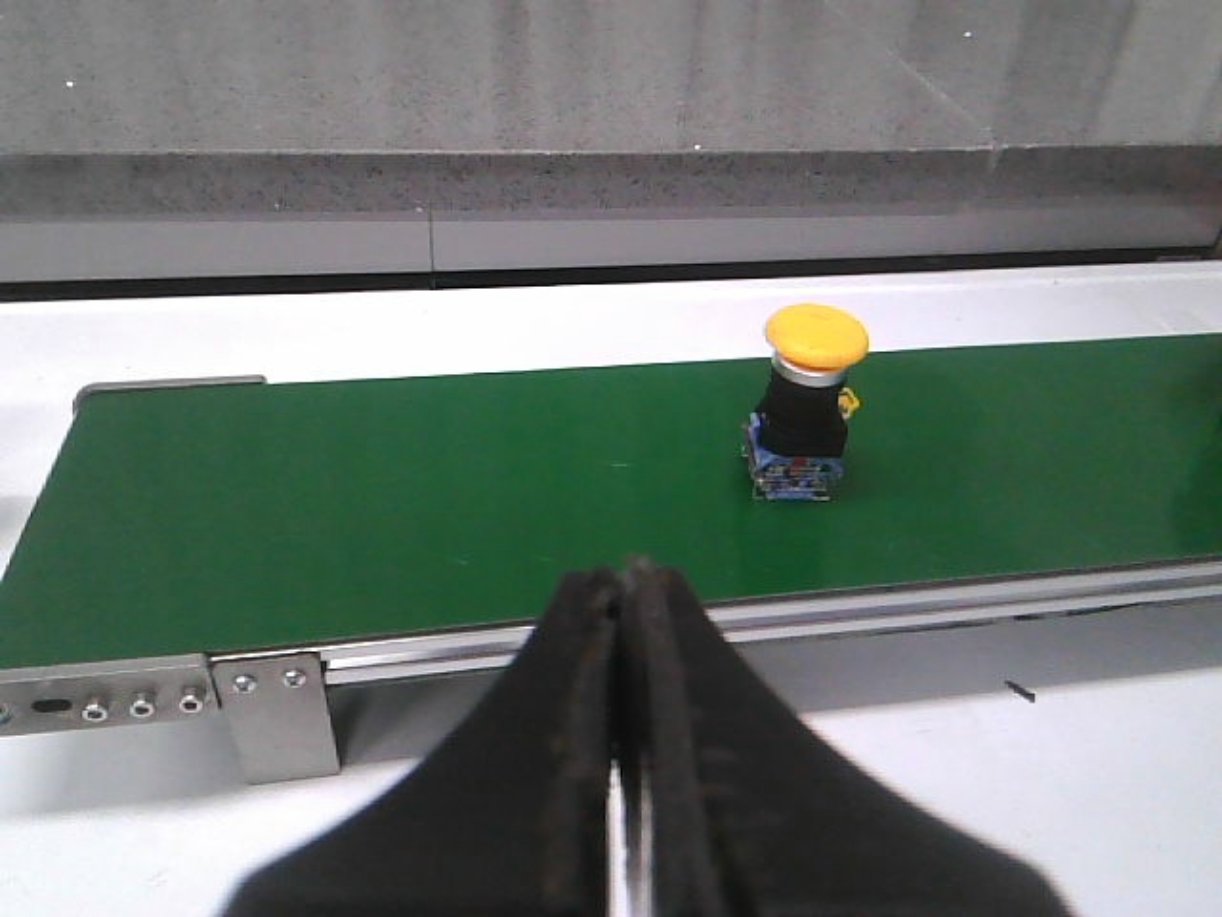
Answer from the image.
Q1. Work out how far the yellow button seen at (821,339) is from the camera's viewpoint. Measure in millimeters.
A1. ~350 mm

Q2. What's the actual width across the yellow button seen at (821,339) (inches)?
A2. ~1.5 in

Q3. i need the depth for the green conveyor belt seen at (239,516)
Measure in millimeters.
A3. ~352 mm

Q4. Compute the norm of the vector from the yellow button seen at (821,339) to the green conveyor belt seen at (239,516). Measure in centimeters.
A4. ~22.8 cm

